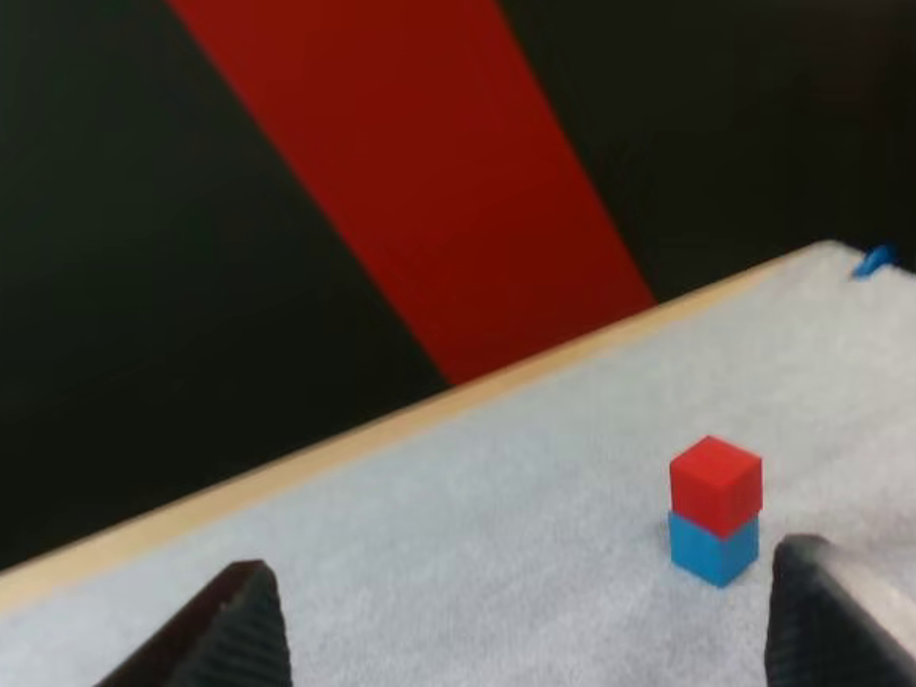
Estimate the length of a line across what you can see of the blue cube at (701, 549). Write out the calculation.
Real size: about 5.1 cm
Endpoints: (671, 547), (757, 554)
Size in the image = sqrt((757 - 671)^2 + (554 - 547)^2) = 86 px
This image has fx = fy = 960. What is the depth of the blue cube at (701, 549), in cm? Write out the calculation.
Depth = focal length * real size / size in the image = 960 * 5.1 / 86 = 56.9 cm
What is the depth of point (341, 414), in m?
1.097
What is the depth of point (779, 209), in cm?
129.5
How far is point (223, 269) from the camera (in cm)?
97.1
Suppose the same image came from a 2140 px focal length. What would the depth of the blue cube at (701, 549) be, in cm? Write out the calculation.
Depth = focal length * real size / size in the image = 2140 * 5.1 / 86 = 126.9 cm
